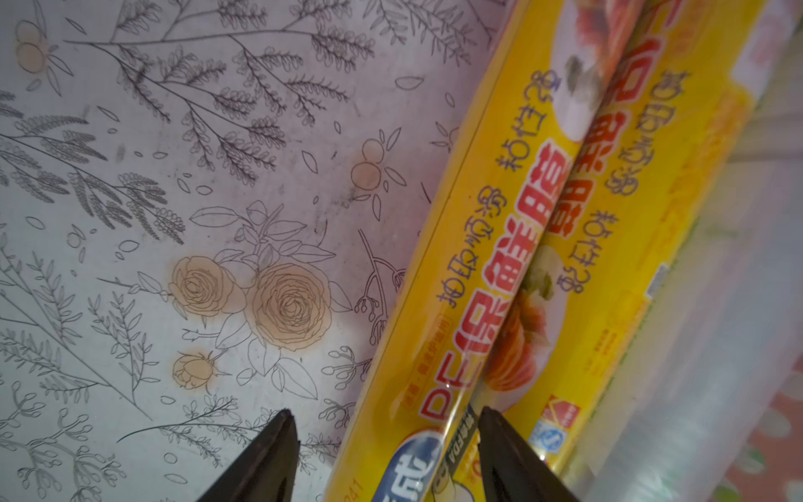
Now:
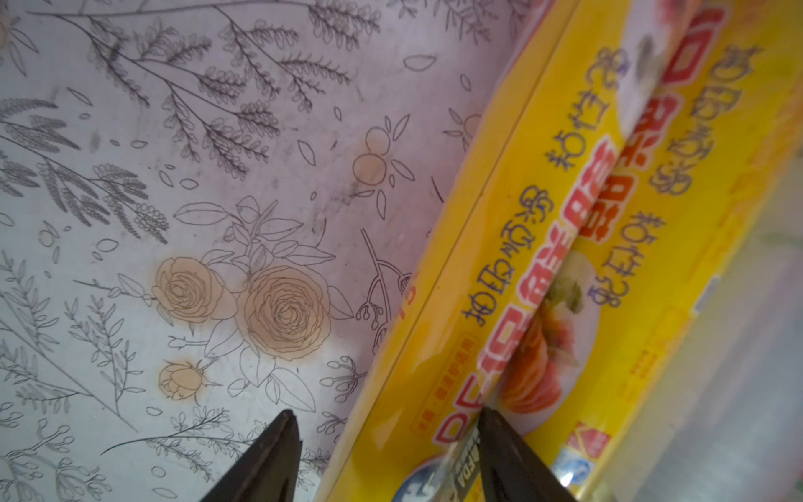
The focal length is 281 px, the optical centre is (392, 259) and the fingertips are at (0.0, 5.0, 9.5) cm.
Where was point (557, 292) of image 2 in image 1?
[532, 282]
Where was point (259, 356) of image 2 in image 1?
[266, 346]
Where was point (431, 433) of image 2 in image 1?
[417, 406]
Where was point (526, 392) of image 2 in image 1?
[507, 372]
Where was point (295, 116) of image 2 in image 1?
[299, 129]
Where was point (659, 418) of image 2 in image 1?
[623, 392]
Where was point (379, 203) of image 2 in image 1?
[375, 206]
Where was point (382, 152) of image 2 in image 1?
[376, 161]
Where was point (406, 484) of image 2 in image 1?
[398, 455]
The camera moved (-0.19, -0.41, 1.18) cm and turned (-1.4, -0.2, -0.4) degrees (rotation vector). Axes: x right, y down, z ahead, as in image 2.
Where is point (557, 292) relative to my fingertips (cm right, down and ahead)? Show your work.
In image 1: (532, 282)
Lens distortion: small
With the camera's turn undone = (532, 282) rotated by (1.4, 0.2, 0.4) degrees = (533, 276)
Parallax in x = 533 - 557 = -24 px
Pixels from centre = 533 - 392 = 141 px
Depth = (focal length * move right - pixels from centre * move ahead) / parallax = (281 * (-0.19) - 141 * 1.18) / (-24) = (-53.39 - 166.38) / (-24) = -219.77 / (-24) = 9.2 cm
Right of the camera = (x - centre x) * depth / focal length = (557 - 392) * 9.2 / 281 = 5.4 cm
Down from the camera = (y - centre y) * depth / focal length = (292 - 259) * 9.2 / 281 = 1.1 cm
From the fingertips = (right, down, depth) - fingertips = (5.4, 1.1, 9.2) - (0.0, 5.0, 9.5) = (5.4, -3.9, -0.3) cm
Would the fingertips close on that exact spot? no
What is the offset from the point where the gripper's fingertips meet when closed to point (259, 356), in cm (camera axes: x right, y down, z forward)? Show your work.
In image 1: (266, 346)
Lens distortion: small
With the camera's turn undone = (266, 346) rotated by (1.4, 0.2, 0.4) degrees = (267, 338)
Parallax in y = 338 - 356 = -18 px
Pixels from centre = 338 - 259 = 79 px
Depth = (focal length * move down - pixels from centre * move ahead) / parallax = (281 * (-0.41) - 79 * 1.18) / (-18) = (-115.21 - 93.22) / (-18) = -208.43 / (-18) = 11.6 cm
Right of the camera ≈ -5.5 cm
Down from the camera ≈ 3.7 cm
From the fingertips = (right, down, depth) - fingertips = (-5.5, 3.7, 11.6) - (0.0, 5.0, 9.5) = (-5.5, -1.3, 2.1) cm
Would the fingertips close on that exact spot? no
